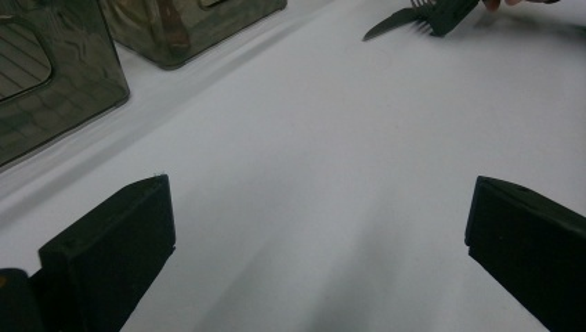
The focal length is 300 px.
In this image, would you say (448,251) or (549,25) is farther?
(549,25)

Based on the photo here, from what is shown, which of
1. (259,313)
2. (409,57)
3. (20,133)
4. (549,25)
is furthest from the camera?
(549,25)

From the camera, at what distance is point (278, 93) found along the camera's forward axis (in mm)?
213

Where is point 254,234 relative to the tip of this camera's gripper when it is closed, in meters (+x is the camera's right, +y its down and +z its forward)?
(-0.028, 0.026, 0.032)

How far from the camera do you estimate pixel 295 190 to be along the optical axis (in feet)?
0.537

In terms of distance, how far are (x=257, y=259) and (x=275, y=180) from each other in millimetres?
45

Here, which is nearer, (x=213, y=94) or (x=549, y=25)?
(x=213, y=94)

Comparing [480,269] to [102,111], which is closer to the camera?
[480,269]

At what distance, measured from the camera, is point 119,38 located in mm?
216

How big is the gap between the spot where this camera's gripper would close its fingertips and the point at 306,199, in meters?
0.049

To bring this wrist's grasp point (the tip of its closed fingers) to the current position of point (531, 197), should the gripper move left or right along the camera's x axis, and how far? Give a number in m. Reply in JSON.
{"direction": "right", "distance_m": 0.047}

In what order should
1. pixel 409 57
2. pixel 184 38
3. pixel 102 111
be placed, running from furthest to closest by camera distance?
pixel 409 57 > pixel 184 38 > pixel 102 111

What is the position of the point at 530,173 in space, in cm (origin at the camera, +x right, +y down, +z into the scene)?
(15.2, 0.5, 19.1)

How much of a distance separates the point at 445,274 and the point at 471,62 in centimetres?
21.1

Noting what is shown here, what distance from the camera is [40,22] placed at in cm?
13.0

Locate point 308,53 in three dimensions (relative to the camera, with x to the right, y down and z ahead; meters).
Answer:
(0.013, -0.094, 0.249)

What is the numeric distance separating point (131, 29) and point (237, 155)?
118 mm

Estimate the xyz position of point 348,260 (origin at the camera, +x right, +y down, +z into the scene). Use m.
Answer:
(0.026, 0.045, 0.142)

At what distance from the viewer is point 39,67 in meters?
0.137

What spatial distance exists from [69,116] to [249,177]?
0.333ft

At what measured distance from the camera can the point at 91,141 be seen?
0.168 metres

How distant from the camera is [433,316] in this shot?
0.131 meters

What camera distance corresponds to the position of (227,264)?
135 mm

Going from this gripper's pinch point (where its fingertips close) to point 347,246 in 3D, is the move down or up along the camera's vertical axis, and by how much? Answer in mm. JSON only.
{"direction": "down", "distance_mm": 32}

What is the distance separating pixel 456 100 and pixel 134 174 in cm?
23.0

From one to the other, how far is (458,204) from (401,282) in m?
0.063

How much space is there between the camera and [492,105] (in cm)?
23.2
